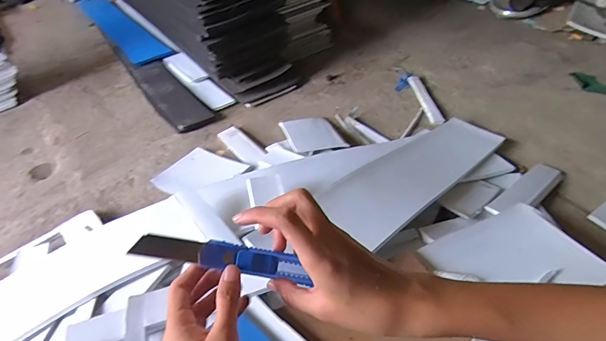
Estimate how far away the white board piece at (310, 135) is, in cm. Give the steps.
Endpoints: (278, 123), (349, 146)
Real size ≈ 22.3 cm
Size in the image = √((349 - 278)² + (146 - 123)²) = 75 px
Focal length ≈ 390 px
Depth = focal length · real size / size in the image = 390 · 22.3 / 75 = 116.0 cm
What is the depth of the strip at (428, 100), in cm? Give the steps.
Endpoints: (409, 76), (439, 124)
Real size ≈ 19.0 cm
Size in the image = √((439 - 409)² + (124 - 76)²) = 57 px
Depth = focal length · real size / size in the image = 390 · 19.0 / 57 = 130.0 cm
